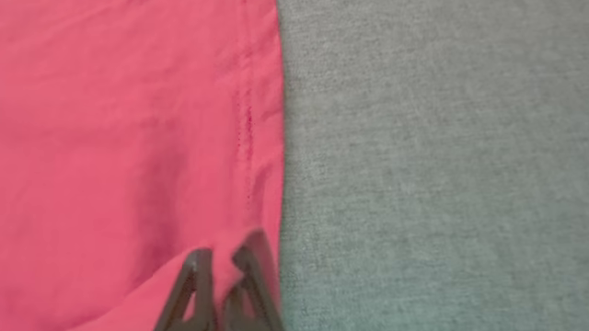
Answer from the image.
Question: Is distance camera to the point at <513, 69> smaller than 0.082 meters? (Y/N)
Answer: N

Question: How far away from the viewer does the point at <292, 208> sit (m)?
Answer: Maybe 0.158 meters.

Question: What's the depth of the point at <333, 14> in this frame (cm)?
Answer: About 19.9 centimeters from the camera.

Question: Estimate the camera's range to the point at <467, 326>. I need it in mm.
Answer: That's 142 millimeters.

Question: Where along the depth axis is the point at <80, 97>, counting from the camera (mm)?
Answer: Estimated at 179 millimeters.

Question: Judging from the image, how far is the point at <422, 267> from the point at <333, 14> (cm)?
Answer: That's roughly 10.9 centimeters.

